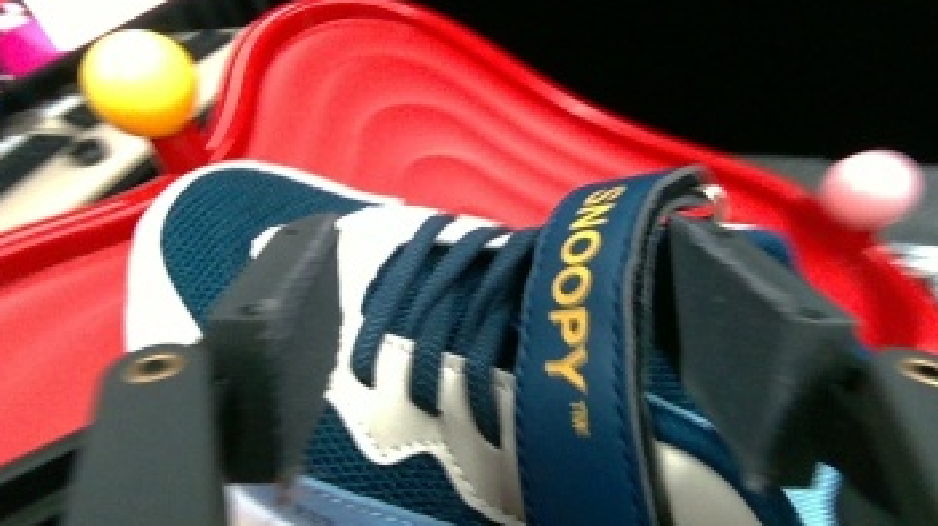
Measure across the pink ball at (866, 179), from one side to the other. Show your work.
Real size ≈ 3.1 cm
Edges: (852, 155), (891, 222)
Size in pixels = √((891 - 852)² + (222 - 155)²) = 78 px
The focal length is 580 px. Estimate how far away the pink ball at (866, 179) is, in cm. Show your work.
Distance from the camera = focal length × real size / size in pixels = 580 × 3.1 / 78 = 23.1 cm
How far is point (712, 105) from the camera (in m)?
1.465
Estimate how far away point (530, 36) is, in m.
1.501
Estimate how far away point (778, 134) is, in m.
1.460
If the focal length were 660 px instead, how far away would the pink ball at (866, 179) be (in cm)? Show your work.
Distance from the camera = focal length × real size / size in pixels = 660 × 3.1 / 78 = 26.2 cm
